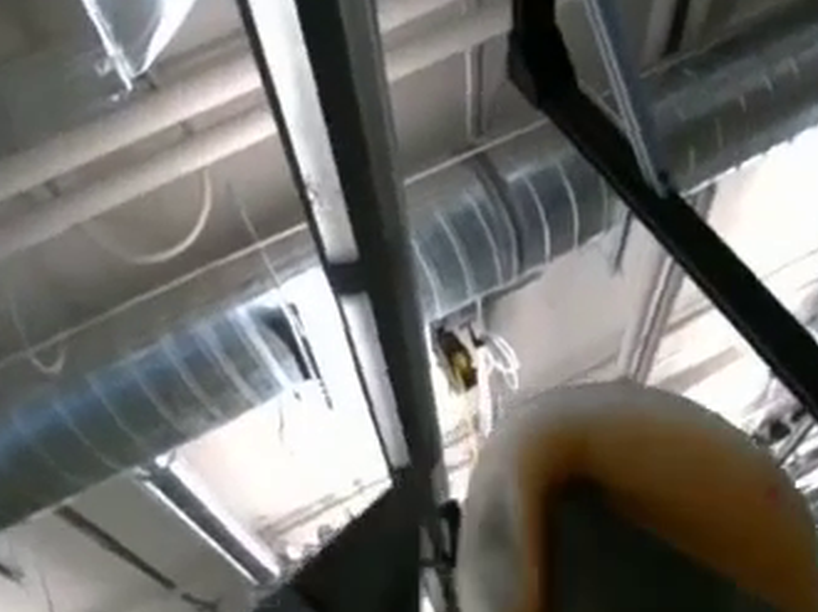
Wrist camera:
[INFO] the yellow donut seen at (x=692, y=516) position wrt fingertips: 2.5 cm to the right, 0.3 cm up and 0.3 cm back
